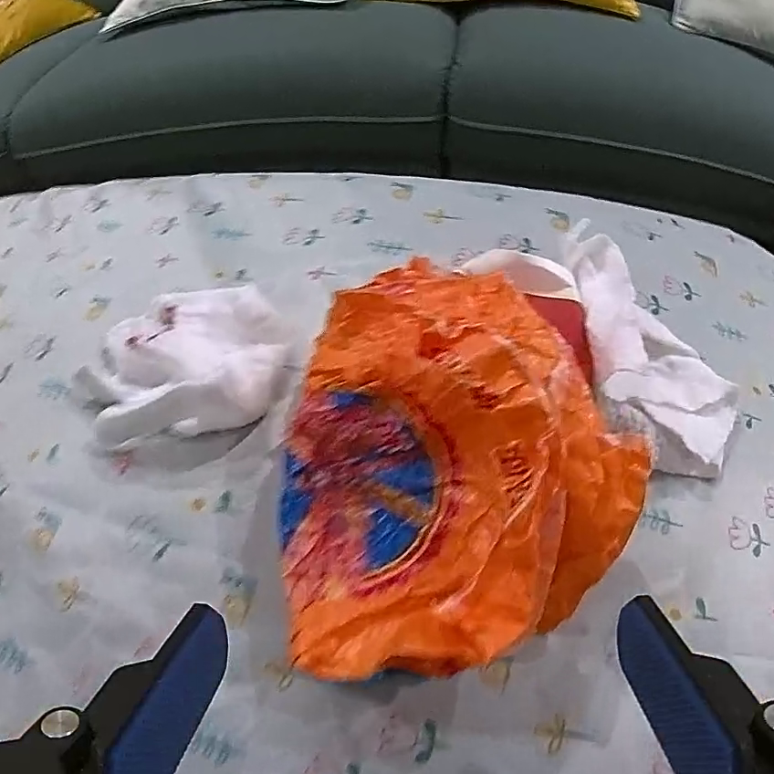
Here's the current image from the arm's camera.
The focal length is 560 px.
The orange plastic bag — how wide is it in reality? Round it.
12 cm
